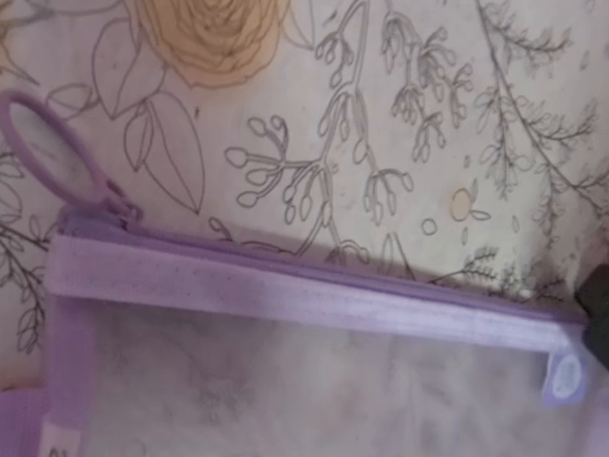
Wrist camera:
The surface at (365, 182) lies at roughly 0.135 m from the camera.
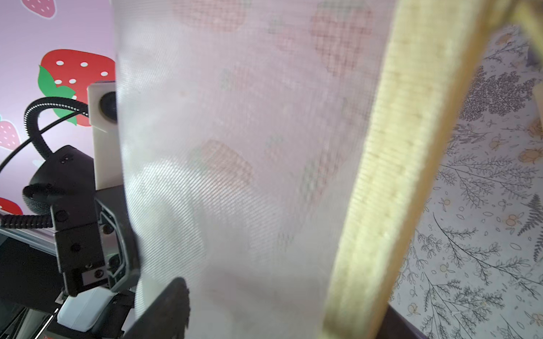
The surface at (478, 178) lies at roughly 0.350 m from the camera.
